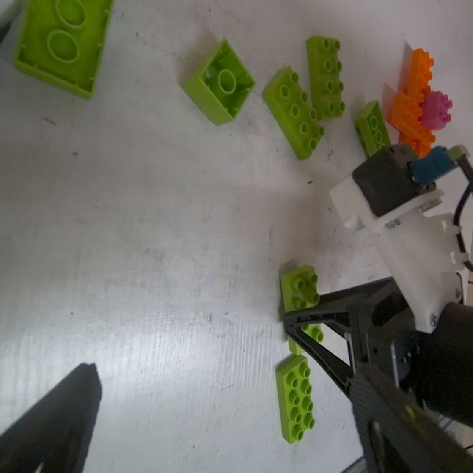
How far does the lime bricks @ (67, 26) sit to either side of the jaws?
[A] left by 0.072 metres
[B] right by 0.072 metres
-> A
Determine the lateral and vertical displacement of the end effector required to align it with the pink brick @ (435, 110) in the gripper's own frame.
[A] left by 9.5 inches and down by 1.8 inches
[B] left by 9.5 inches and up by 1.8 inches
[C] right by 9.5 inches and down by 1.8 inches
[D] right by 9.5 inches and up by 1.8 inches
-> D
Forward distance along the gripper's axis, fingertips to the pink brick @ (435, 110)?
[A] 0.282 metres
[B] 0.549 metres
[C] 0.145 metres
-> A
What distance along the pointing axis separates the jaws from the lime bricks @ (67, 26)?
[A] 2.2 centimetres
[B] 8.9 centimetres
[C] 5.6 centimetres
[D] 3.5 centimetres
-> B
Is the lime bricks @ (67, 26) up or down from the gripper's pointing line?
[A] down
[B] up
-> B
